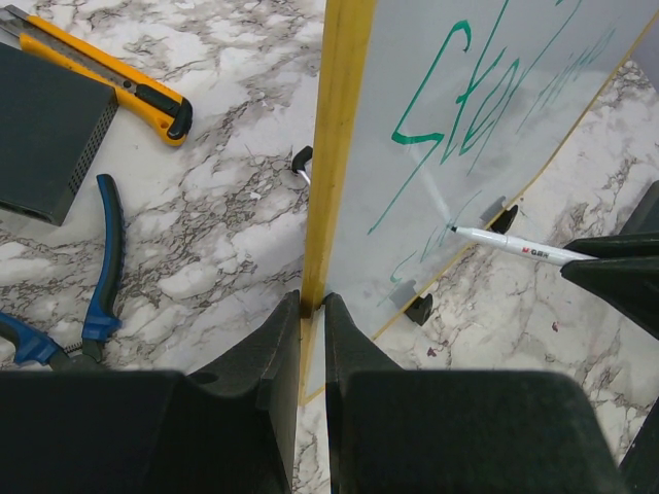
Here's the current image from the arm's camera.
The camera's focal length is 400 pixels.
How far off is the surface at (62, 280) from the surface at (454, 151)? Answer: ~0.249 meters.
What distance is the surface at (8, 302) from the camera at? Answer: ~0.241 meters.
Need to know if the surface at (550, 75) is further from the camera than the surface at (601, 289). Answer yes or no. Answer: No.
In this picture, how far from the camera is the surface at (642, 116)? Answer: ~0.572 meters.
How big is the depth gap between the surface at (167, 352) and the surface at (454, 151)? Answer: ~0.121 meters.
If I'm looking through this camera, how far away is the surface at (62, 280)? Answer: ~0.255 meters.
